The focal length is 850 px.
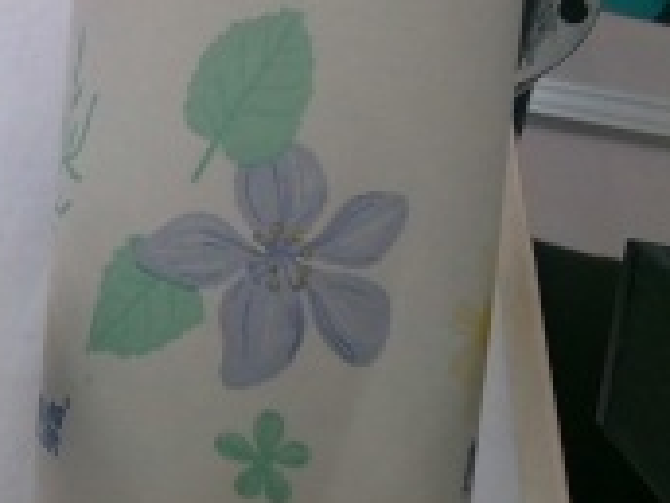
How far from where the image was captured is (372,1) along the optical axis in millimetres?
102

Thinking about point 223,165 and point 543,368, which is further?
point 543,368

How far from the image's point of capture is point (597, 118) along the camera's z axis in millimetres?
1206

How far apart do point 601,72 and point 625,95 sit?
46mm

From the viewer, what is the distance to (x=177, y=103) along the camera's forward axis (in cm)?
10.0

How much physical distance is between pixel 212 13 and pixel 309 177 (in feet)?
0.068

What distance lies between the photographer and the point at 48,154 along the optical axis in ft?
0.838

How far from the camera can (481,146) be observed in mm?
112

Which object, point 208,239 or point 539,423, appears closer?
point 208,239

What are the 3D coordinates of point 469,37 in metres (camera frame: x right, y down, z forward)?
(0.016, -0.027, 0.110)

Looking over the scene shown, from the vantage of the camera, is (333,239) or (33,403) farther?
(33,403)

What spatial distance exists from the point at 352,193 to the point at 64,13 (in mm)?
249

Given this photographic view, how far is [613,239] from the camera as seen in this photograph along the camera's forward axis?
1081mm

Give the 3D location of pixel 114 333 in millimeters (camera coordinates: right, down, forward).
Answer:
(-27, 10, 100)

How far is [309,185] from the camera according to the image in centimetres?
8.7

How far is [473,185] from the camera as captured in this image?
111mm

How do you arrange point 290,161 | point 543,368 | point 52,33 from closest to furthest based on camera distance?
point 290,161, point 543,368, point 52,33

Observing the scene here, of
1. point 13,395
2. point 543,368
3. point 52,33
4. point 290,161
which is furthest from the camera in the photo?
point 52,33

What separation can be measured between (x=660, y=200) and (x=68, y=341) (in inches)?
44.42

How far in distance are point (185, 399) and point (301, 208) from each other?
2.8 centimetres

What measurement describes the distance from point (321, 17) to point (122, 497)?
0.059 m

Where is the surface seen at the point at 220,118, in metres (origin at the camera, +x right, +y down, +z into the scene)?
(-0.013, -0.015, 0.096)

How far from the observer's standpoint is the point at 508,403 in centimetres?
22.3
